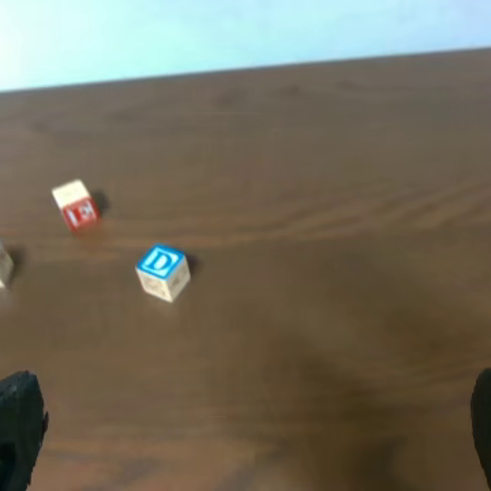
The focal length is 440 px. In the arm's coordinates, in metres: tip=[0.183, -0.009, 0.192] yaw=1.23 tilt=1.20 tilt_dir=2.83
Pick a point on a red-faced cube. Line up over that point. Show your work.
Red-faced cube: at (71, 195)
Spot straight below the gripper: below the picture
Gap right in the picture: about -0.183 m
Gap up in the picture: about 0.280 m
Picture right, in the arm's axes = (cos(yaw), sin(yaw)) = (cos(1.23), sin(1.23)) = (0.334, 0.942)
Picture up, in the arm's axes = (-sin(yaw), cos(yaw)) = (-0.942, 0.334)
Move = gap right * picture right + gap up * picture up = -0.183 * (0.334, 0.942) + 0.280 * (-0.942, 0.334) = (-0.325, -0.079) m
New position = tip + move = (0.183, -0.009) + (-0.325, -0.079) = (-0.142, -0.088) m
Length of the move = sqrt((-0.325)^2 + (-0.079)^2) = 0.334 m
Already lined up (within 0.02 m)? 0.334 >= 0.02, so no
